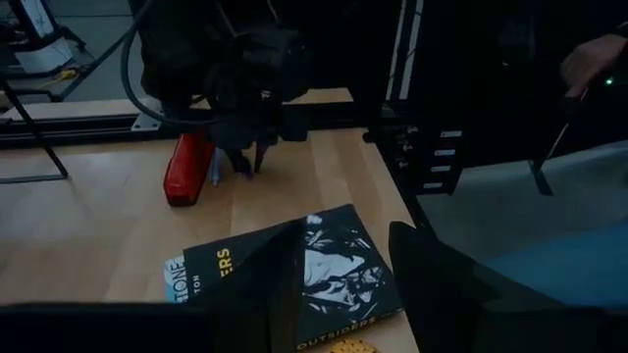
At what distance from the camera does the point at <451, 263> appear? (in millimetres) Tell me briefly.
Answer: The range from the camera to the point at <451, 263> is 73 millimetres.
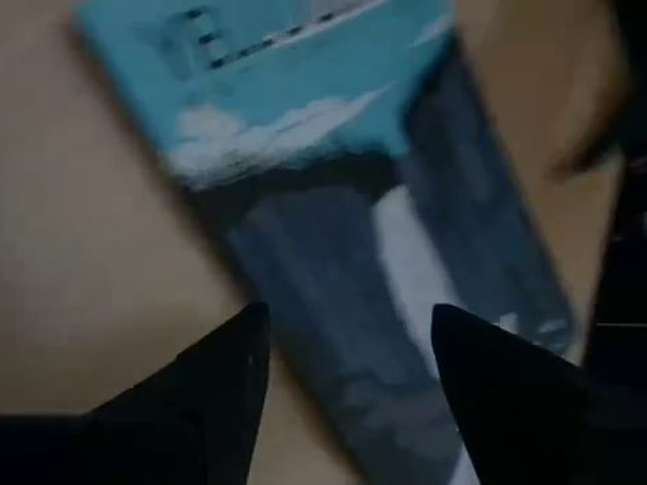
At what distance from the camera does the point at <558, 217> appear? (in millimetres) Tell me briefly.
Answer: The range from the camera to the point at <558, 217> is 292 millimetres.
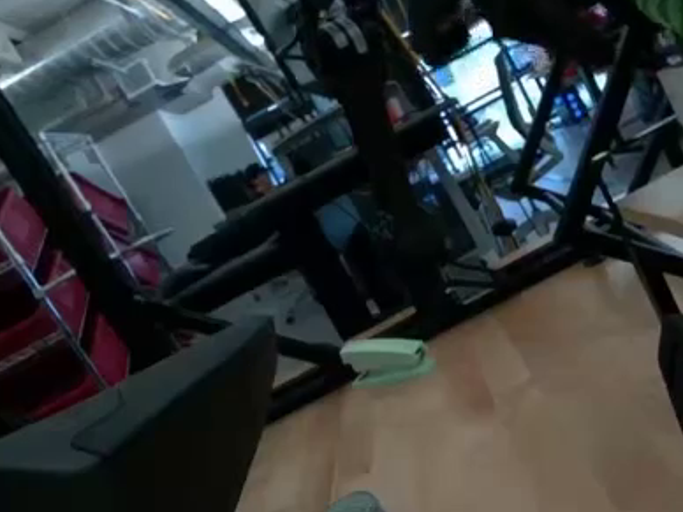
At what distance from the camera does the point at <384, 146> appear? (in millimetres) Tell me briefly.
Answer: The range from the camera to the point at <384, 146> is 671 millimetres.
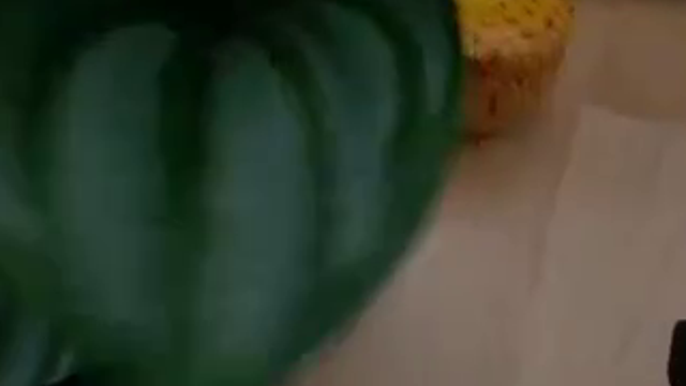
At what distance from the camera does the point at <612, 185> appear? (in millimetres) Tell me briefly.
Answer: The range from the camera to the point at <612, 185> is 194 millimetres.
